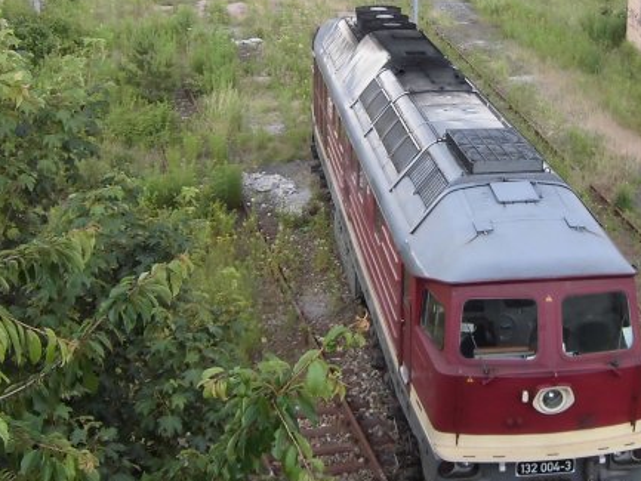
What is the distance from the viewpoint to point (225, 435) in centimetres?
529

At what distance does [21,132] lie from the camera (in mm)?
9416

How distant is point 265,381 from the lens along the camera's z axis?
4.85 m

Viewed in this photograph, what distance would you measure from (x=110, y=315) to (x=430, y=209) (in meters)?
5.84

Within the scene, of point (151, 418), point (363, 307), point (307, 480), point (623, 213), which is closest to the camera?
point (307, 480)

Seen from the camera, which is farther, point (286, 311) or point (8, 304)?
point (286, 311)

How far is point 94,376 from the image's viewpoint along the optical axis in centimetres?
602

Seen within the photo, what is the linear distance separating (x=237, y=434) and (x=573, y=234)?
20.5 ft

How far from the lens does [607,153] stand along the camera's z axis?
22.2m

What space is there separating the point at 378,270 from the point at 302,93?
1416 centimetres

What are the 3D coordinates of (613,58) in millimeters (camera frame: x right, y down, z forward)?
(6845, -4255, 29286)

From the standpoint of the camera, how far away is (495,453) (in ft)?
33.6

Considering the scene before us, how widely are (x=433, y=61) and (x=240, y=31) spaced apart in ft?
59.9

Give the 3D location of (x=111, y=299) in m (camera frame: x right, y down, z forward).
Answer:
(-0.96, 0.27, 6.10)

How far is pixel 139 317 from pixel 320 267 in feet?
37.1

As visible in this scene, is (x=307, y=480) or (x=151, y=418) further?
(x=151, y=418)

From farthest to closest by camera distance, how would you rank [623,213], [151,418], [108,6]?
[108,6], [623,213], [151,418]

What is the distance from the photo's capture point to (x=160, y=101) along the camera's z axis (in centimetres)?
2591

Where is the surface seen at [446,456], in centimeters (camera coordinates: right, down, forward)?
(100, 171, 1024)

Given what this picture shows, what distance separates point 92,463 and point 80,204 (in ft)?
10.3

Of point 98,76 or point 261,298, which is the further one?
point 98,76

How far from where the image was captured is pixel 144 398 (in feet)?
23.3

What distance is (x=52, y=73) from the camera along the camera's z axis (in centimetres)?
1078
